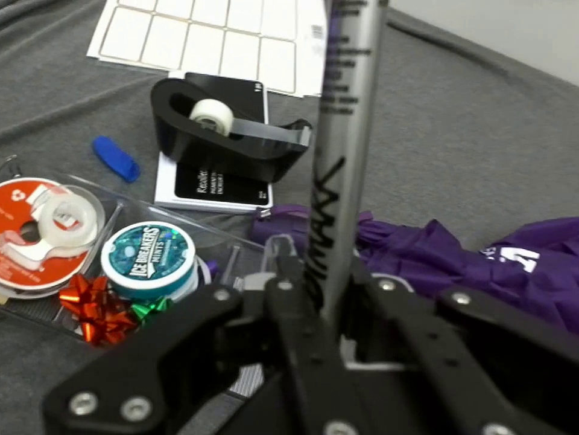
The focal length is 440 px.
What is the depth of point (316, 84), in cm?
60.5
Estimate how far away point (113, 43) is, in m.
0.575
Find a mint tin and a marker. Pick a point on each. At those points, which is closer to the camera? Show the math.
Mint tin: at (148, 260), depth: about 36.4 cm
Marker: at (344, 139), depth: about 11.9 cm
Compare the depths: 11.9 < 36.4
Closer to the camera: marker
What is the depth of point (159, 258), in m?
0.366
